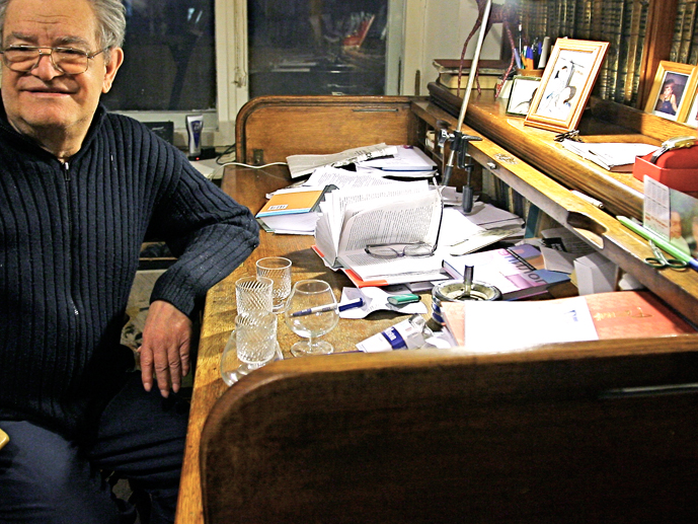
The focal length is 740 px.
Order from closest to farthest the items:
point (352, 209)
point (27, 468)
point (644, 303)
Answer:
point (644, 303) → point (27, 468) → point (352, 209)

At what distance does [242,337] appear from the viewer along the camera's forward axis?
1298mm

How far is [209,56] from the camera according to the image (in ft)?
10.6

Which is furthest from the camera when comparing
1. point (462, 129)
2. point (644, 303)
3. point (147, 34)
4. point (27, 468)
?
point (147, 34)

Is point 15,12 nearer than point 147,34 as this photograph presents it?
Yes

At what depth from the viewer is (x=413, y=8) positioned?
126 inches

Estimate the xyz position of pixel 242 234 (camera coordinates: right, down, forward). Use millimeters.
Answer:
(-249, -65, 1737)

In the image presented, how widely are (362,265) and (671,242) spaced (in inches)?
26.7

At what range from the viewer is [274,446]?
77 cm

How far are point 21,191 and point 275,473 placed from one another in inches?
37.3

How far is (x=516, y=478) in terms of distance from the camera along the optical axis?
831 millimetres

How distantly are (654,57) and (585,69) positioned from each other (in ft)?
0.70

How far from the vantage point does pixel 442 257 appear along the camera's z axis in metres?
1.63

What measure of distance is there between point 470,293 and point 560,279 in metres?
0.19

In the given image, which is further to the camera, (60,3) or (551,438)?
(60,3)

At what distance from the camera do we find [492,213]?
195cm

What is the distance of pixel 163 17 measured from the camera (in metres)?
3.19

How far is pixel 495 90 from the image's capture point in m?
2.37

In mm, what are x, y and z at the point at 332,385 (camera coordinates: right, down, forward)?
(-16, 126, 752)

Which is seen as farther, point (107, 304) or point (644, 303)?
point (107, 304)

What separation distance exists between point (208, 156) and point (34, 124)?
176cm

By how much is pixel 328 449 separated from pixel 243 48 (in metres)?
2.68

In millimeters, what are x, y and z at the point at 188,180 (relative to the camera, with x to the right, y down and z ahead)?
(-377, -192, 1742)
